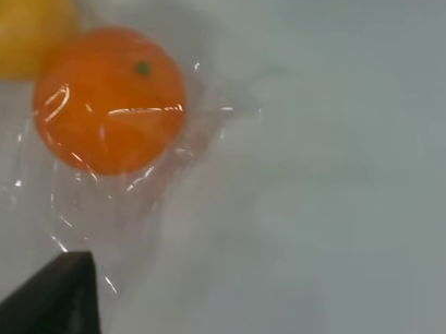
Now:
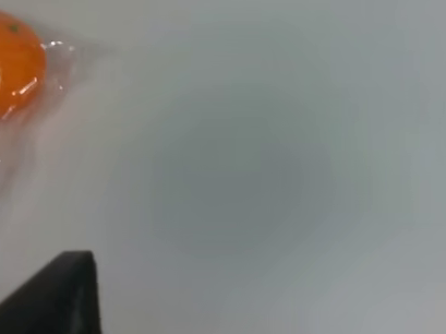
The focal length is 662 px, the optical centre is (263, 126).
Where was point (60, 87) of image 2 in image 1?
[200, 136]
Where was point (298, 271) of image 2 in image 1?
out of view
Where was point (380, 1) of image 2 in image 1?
out of view
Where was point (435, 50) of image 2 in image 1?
out of view
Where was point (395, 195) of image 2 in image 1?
out of view
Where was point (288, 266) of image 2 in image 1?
out of view
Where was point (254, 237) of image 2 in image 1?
out of view
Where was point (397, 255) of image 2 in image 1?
out of view
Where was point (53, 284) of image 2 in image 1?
on the gripper
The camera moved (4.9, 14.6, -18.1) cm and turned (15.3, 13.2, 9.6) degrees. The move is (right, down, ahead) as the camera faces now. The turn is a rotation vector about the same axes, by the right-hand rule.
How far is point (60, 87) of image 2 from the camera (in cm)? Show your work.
In image 1: (200, 136)
Lens distortion: small
Corrected for the turn = (200, 136) rotated by (-15.3, -13.2, -9.6) degrees = (52, 349)
Parallax in y = 349 - 87 = 262 px
Pixels from centre = 349 - 126 = 223 px
Depth = (focal length * move down - pixels from centre * move ahead) / parallax = (662 * 14.6 - 223 * (-18.1)) / 262 = (9665.2 - (-4036.3)) / 262 = 13701.5 / 262 = 52.3 cm
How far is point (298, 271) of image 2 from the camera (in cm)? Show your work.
In image 1: out of view, so can't triangulate
Depth: about 43.5 cm
